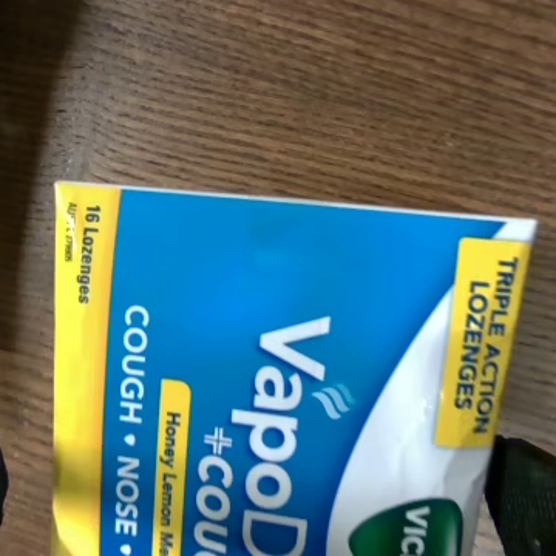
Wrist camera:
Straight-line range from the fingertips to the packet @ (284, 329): 0.029 meters.
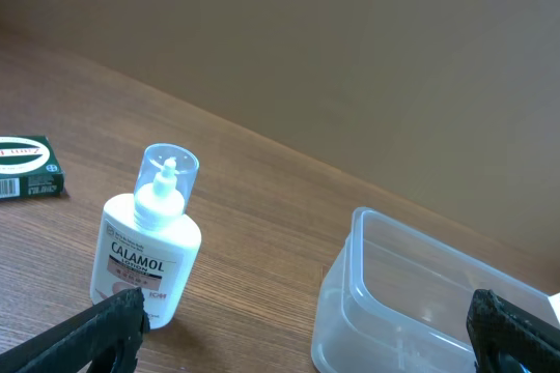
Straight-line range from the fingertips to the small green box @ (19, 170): 0.304 meters.
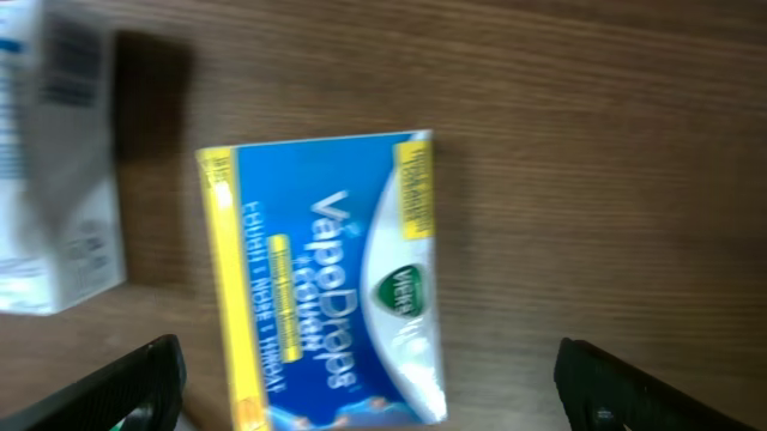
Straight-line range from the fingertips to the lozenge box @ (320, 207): 0.059 meters.
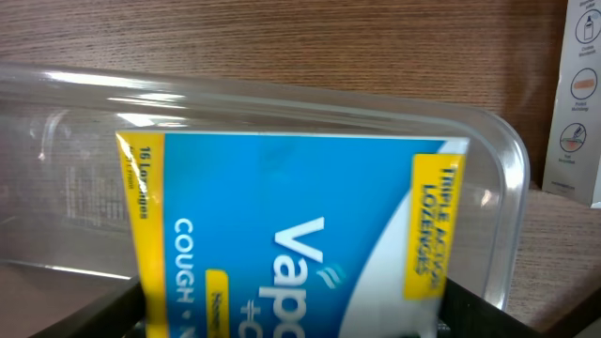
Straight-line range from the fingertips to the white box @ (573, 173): 0.155 meters.
